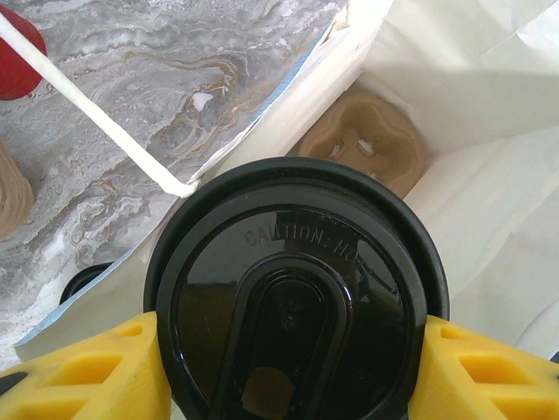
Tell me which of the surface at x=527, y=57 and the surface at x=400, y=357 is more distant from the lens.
the surface at x=527, y=57

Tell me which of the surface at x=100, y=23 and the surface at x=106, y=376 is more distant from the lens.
the surface at x=100, y=23

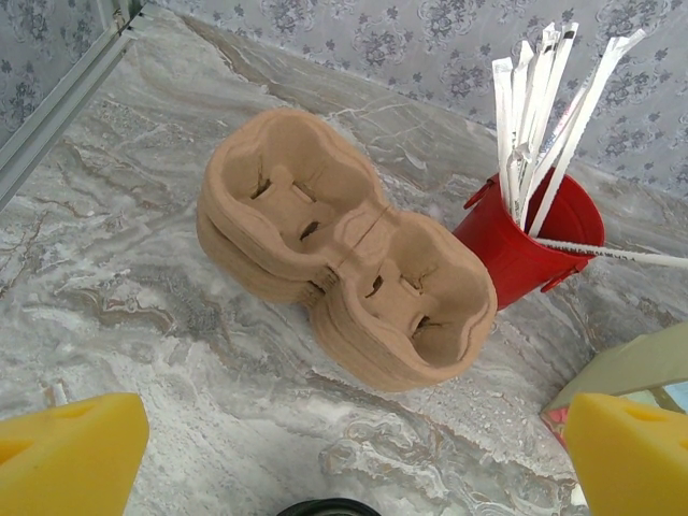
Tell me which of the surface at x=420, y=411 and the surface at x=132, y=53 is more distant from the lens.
the surface at x=132, y=53

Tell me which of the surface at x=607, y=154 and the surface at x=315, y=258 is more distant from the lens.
the surface at x=607, y=154

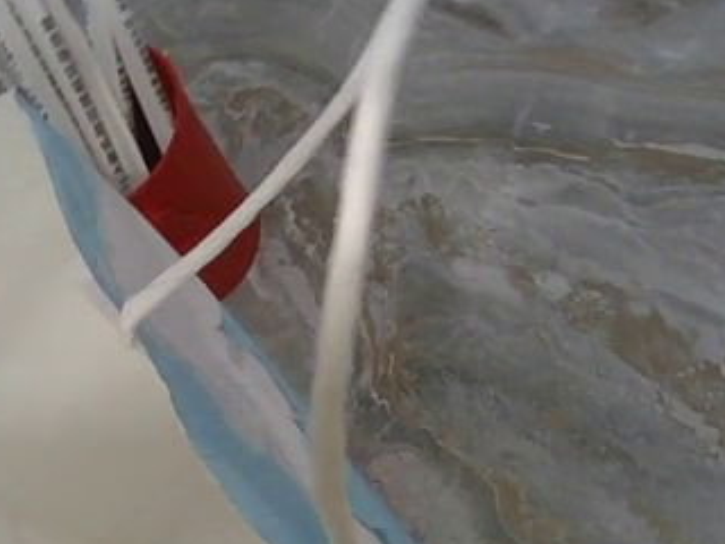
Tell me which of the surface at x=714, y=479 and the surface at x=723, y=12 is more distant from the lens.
the surface at x=723, y=12

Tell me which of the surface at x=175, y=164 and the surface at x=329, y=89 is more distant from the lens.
the surface at x=329, y=89

